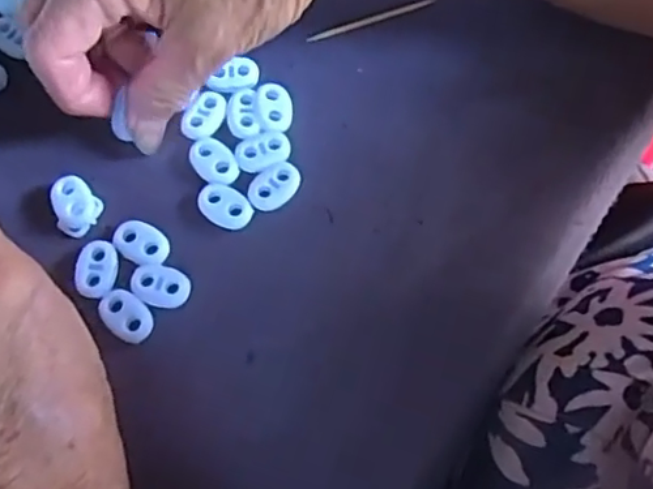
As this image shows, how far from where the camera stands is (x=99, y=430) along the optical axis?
0.201 m

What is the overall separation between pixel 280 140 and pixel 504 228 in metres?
0.096

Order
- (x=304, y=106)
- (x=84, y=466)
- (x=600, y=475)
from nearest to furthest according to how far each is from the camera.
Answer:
(x=84, y=466), (x=600, y=475), (x=304, y=106)

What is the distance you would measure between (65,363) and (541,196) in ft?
0.635

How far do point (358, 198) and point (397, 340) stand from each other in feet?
0.191

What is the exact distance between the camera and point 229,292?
0.277 metres

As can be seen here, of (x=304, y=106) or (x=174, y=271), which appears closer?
(x=174, y=271)

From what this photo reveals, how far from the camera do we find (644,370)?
0.837 ft

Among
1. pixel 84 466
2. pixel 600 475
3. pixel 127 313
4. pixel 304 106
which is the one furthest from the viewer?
pixel 304 106

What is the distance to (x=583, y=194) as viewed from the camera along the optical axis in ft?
0.982

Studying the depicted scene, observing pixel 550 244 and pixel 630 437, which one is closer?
pixel 630 437

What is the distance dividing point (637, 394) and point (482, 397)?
0.054 m

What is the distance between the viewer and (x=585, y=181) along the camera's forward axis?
0.301 m

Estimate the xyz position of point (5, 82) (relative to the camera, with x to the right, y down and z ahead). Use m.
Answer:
(-0.136, -0.069, 0.305)

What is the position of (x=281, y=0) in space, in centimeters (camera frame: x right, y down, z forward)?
(-1.6, -8.6, 25.7)

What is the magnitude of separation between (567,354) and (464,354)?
0.124 feet

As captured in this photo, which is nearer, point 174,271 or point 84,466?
point 84,466

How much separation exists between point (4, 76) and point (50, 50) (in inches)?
2.64

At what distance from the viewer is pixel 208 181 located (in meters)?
0.290

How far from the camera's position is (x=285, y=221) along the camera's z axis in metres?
0.286

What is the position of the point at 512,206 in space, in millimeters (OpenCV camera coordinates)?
(74, -15, 295)

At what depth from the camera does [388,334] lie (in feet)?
0.913

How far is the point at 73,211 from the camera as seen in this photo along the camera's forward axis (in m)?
0.281
